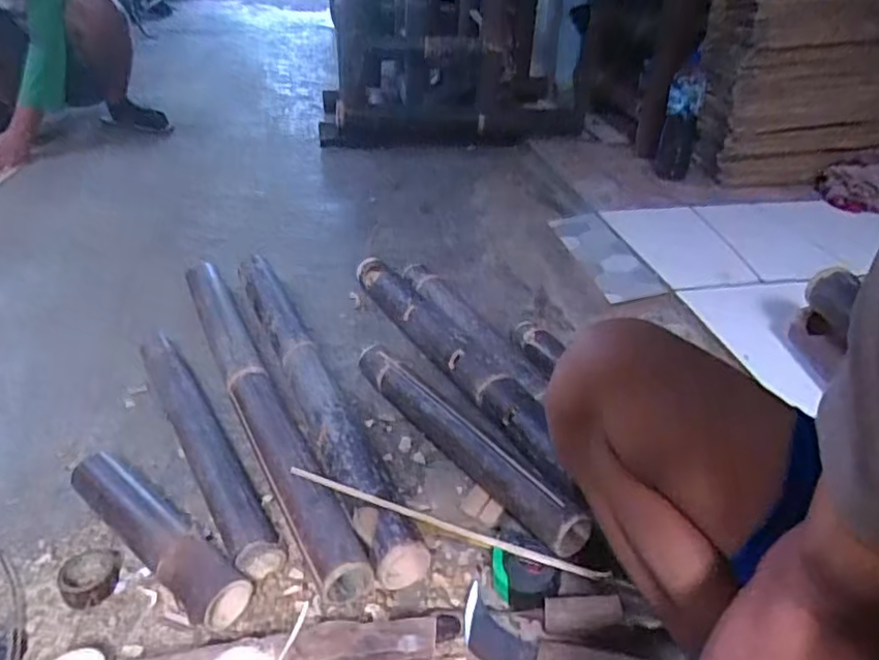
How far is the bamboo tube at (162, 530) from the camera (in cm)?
75.7
